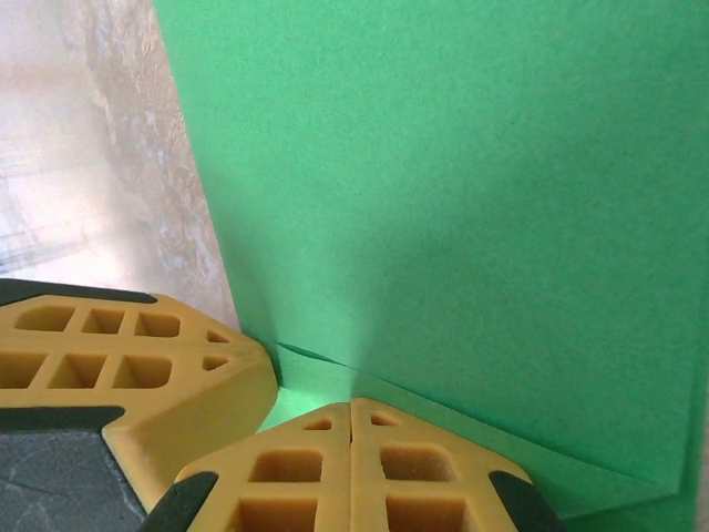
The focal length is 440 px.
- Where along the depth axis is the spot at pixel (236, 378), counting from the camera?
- 0.096 meters
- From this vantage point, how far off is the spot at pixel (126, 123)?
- 0.133 meters
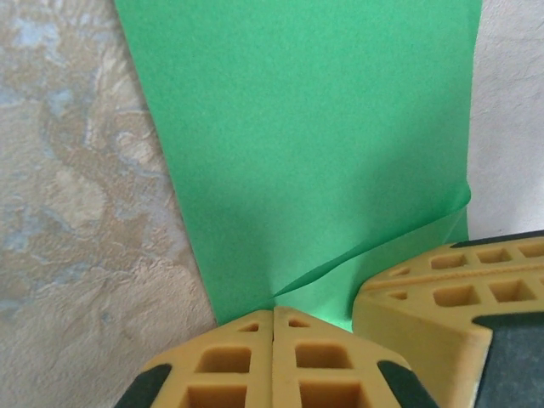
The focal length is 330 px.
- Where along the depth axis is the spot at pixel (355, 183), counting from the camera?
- 0.093 meters
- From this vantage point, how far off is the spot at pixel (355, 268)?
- 0.102 meters
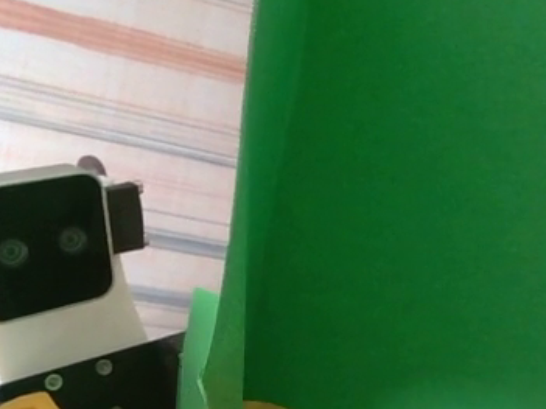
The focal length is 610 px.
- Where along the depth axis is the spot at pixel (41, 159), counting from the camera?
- 0.691 meters
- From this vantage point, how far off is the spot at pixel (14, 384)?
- 0.176 meters
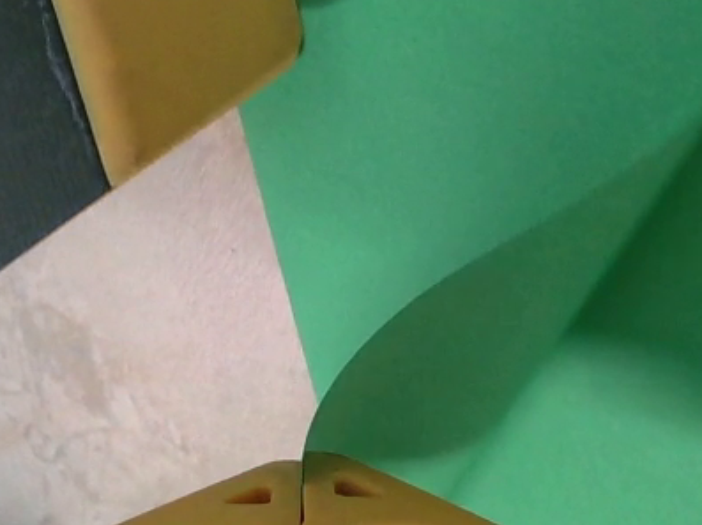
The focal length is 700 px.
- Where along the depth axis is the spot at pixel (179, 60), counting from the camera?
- 0.088 meters
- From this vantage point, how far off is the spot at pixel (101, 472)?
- 0.270 meters
